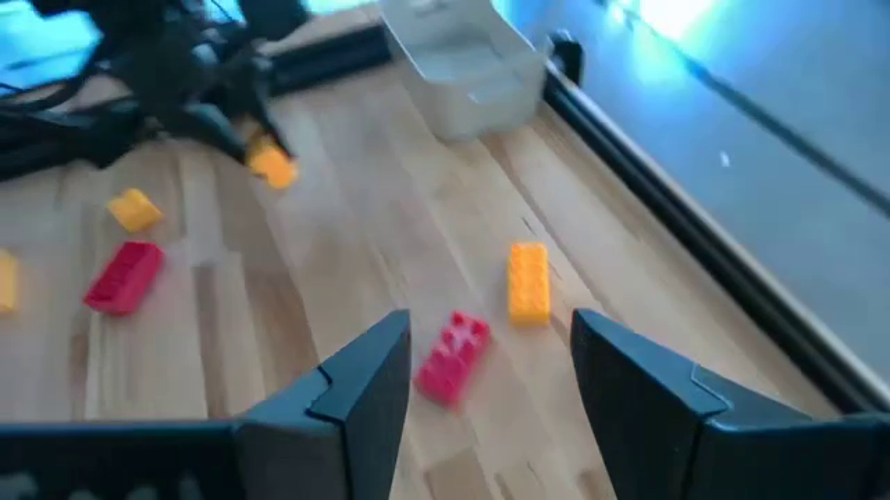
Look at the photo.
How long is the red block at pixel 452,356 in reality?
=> roughly 6.6 cm
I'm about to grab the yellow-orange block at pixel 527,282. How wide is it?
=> roughly 3.4 cm
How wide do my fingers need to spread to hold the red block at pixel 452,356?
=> roughly 3.5 cm
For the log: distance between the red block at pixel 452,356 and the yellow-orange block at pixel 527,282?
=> roughly 8.5 cm
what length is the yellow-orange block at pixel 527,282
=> roughly 7.1 cm
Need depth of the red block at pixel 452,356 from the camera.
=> roughly 32.6 cm
